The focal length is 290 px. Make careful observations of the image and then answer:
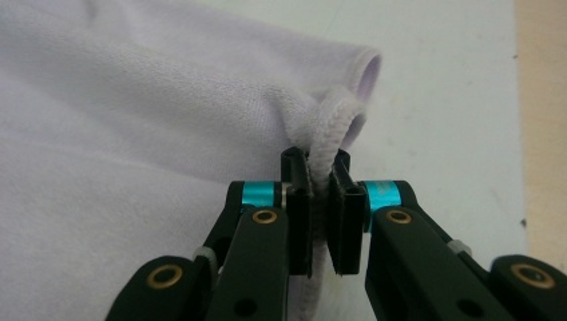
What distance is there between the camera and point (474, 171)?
14.1 cm

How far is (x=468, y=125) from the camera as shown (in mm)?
158

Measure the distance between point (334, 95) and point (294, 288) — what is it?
6.7 centimetres

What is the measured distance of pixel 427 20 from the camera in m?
0.212

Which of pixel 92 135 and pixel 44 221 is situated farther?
pixel 92 135

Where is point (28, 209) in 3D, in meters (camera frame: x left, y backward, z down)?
(0.088, -0.100, 0.017)

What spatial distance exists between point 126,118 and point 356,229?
0.106m

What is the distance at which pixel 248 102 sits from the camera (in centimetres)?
11.1

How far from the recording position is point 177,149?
12.2 cm

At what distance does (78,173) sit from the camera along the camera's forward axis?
0.112 metres

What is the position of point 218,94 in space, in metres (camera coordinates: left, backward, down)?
(0.025, -0.114, -0.026)

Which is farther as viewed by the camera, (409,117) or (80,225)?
(409,117)

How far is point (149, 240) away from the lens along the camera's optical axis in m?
0.097

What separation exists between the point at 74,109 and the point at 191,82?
0.198 ft

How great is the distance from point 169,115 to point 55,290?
0.071 metres

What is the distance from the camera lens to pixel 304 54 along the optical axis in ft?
0.514

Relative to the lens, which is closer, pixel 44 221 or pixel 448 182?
pixel 44 221

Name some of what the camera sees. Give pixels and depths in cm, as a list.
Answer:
- towel (134, 134): 12.4 cm
